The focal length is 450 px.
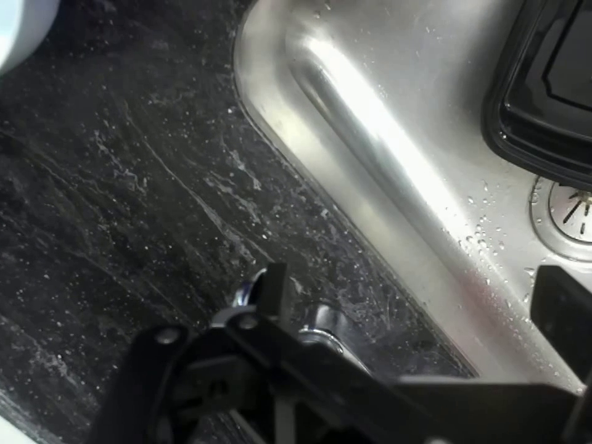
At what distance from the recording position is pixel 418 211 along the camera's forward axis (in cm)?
35.0

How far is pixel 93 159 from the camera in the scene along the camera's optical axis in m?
0.25

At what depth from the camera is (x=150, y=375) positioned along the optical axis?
9.7 cm

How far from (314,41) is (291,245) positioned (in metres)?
0.15

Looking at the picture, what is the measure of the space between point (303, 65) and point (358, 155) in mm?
73

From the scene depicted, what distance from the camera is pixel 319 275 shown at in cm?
25.5

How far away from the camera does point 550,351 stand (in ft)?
1.28

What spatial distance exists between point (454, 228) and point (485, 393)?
28.9 centimetres

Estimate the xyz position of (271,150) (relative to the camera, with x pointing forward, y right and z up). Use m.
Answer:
(0.228, -0.012, 0.036)

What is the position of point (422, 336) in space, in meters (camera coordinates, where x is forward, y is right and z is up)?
(0.258, 0.073, -0.066)

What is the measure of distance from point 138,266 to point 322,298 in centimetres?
11.3

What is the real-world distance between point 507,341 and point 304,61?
0.29 meters

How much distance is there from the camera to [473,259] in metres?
0.37

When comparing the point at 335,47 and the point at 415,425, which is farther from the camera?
the point at 335,47

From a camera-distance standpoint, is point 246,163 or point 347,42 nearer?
point 246,163

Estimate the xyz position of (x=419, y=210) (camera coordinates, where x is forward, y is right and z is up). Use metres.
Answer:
(0.350, 0.097, 0.009)

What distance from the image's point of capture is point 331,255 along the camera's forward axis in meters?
0.25

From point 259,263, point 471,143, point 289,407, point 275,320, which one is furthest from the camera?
point 471,143

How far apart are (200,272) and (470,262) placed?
0.740ft

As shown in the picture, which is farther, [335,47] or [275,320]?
[335,47]

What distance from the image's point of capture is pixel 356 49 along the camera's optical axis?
319mm

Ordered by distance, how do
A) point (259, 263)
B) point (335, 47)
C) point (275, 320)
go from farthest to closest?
point (335, 47)
point (259, 263)
point (275, 320)

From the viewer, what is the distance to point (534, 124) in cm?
31.6
